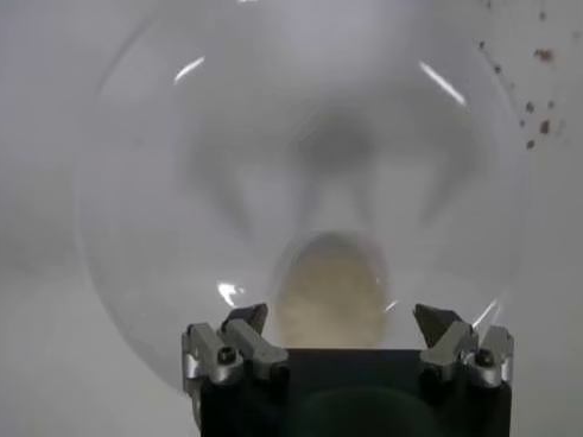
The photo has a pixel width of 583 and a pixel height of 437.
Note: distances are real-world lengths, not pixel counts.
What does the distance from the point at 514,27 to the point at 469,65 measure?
5.3 cm

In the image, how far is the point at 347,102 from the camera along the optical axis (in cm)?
28.5

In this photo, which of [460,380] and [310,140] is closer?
[460,380]

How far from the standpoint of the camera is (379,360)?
0.16 metres

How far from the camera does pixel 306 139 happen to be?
0.943 feet

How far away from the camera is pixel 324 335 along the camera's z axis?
0.29 m

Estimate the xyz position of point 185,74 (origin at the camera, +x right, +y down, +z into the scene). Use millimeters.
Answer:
(-73, -101, 279)

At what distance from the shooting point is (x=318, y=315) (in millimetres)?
290

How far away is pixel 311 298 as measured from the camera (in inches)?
11.44

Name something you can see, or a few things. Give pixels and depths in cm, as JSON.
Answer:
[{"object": "plate", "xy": [178, 214], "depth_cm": 28.9}, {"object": "bun", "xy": [330, 297], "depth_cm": 29.0}]

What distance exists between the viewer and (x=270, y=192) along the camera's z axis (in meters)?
0.29

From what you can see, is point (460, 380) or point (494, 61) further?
point (494, 61)

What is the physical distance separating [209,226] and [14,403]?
191 mm

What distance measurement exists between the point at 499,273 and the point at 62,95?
35.0cm

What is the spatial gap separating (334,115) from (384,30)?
70mm

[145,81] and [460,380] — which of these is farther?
[145,81]

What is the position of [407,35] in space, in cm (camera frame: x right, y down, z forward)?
(8.5, -13.3, 27.5)

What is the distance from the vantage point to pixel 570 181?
289 mm
